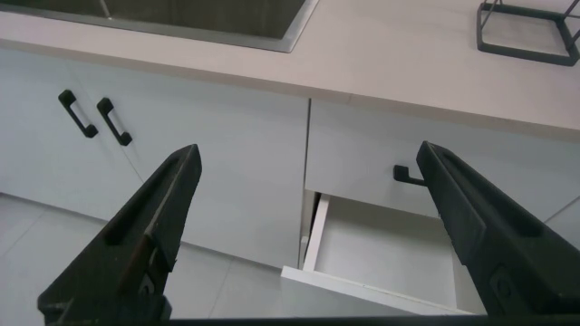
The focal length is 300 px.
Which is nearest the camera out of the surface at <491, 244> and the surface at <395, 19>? the surface at <491, 244>
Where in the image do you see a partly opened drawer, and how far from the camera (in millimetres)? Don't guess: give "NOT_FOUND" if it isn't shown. <381, 254>, 622 millimetres
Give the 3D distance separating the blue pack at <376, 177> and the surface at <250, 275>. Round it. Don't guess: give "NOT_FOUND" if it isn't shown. NOT_FOUND
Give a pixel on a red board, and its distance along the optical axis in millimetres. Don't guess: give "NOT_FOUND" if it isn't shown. NOT_FOUND
